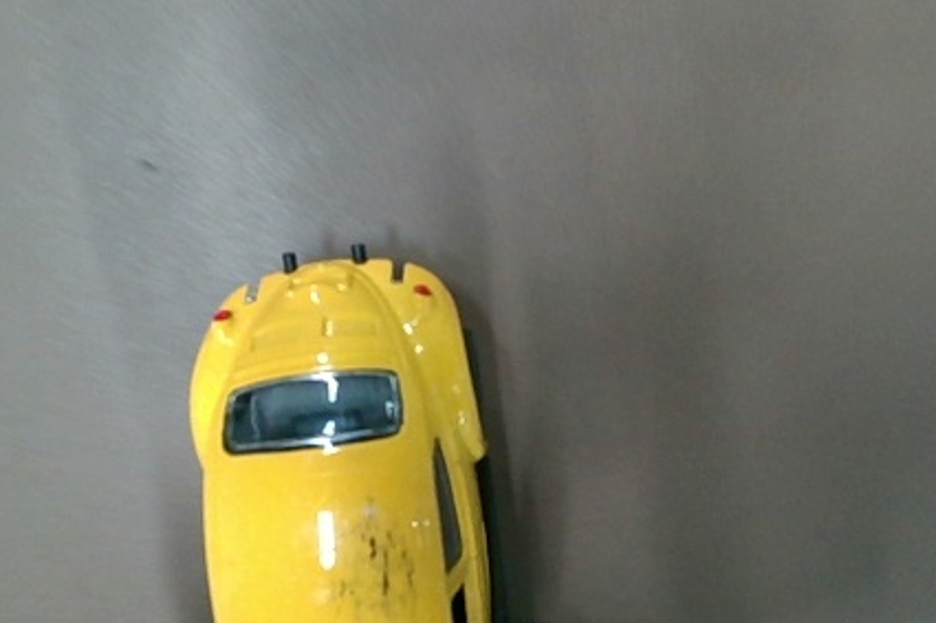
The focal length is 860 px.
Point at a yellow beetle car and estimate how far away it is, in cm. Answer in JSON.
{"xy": [333, 408], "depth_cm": 11.8}
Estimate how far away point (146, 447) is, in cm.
15.4
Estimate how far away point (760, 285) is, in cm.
14.8
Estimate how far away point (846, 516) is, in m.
0.153
